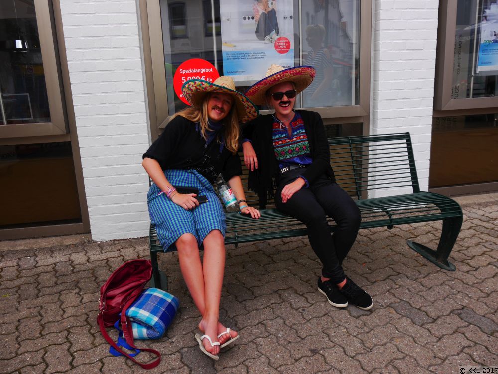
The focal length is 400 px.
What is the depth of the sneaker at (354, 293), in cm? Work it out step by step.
Opposite edges: (342, 285), (371, 308)
Actual span across the line of sight ≈ 20.8 cm
Span in pixels = sqrt((371 - 342)^2 + (308 - 285)^2) = 37 px
Depth = focal length * actual span / span in pixels = 400 * 20.8 / 37 = 224.9 cm
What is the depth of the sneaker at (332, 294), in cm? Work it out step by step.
Opposite edges: (319, 278), (344, 307)
Actual span across the line of sight ≈ 22.3 cm
Span in pixels = sqrt((344 - 319)^2 + (307 - 278)^2) = 38 px
Depth = focal length * actual span / span in pixels = 400 * 22.3 / 38 = 234.7 cm
